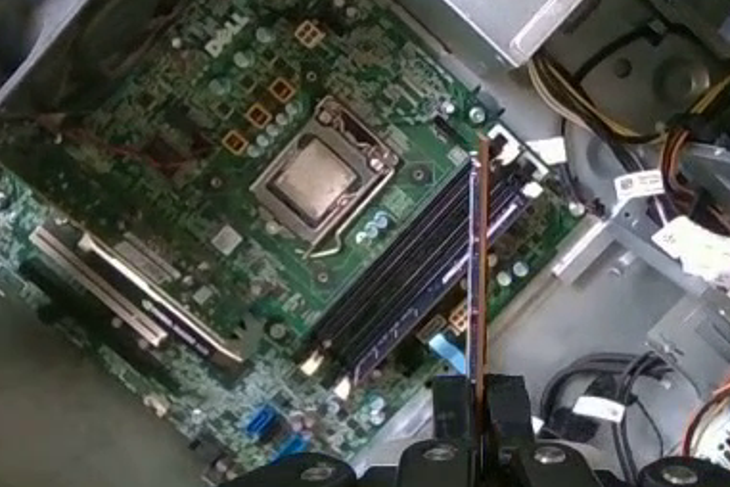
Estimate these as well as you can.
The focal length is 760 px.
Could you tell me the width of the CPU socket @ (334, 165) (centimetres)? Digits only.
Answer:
6.7
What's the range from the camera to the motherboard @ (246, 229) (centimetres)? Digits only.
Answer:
40.1
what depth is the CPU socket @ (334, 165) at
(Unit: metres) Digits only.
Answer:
0.392
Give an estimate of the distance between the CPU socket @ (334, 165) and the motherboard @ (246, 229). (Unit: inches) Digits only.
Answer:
2.3
